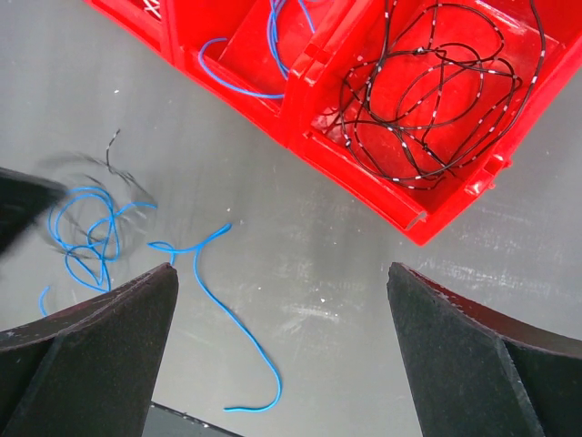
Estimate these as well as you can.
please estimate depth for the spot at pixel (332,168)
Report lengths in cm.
24.9
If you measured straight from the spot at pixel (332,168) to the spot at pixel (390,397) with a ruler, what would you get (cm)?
18.2
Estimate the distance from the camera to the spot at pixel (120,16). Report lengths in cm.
30.3
